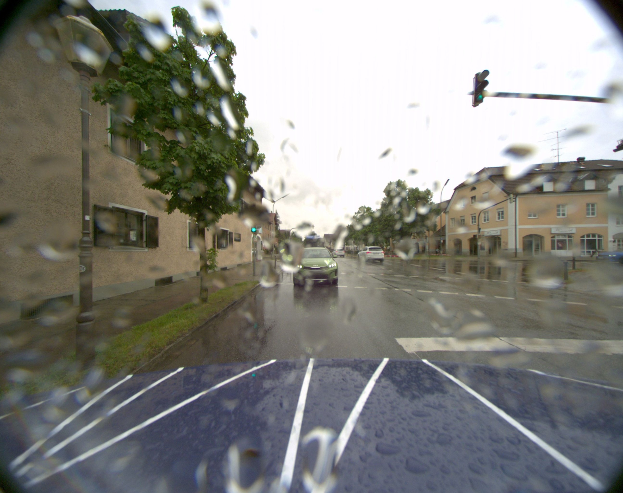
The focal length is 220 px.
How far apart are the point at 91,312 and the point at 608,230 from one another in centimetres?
4574

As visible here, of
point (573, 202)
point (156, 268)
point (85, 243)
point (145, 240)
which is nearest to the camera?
point (85, 243)

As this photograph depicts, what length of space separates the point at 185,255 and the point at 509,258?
36020 mm

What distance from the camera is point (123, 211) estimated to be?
22.4 feet

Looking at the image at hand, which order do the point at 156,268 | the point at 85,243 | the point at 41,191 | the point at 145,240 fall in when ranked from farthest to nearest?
the point at 156,268
the point at 145,240
the point at 85,243
the point at 41,191

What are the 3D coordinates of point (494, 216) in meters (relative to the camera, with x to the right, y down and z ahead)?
(25.14, -4.46, 30.24)

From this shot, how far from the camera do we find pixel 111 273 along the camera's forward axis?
6460mm

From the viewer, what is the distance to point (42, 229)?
488 cm

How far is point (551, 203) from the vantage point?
26917mm

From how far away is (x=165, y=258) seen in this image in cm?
868

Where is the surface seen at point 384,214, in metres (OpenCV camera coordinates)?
(12.57, -5.96, 38.28)

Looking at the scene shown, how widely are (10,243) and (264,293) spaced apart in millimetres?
5916

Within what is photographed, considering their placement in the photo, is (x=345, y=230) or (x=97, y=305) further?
(x=345, y=230)

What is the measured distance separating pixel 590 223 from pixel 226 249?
41.0 m

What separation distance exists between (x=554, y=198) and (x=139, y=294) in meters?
41.3

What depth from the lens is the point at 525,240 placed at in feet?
110

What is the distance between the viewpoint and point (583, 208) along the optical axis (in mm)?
26428

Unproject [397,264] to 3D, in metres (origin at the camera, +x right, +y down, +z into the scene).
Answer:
(6.87, 1.30, 17.75)

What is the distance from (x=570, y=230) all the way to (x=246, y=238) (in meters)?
37.6

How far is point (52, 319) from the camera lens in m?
4.91

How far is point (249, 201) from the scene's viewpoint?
18974 mm

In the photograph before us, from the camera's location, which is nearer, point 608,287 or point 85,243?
point 85,243

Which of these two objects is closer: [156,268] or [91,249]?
[91,249]
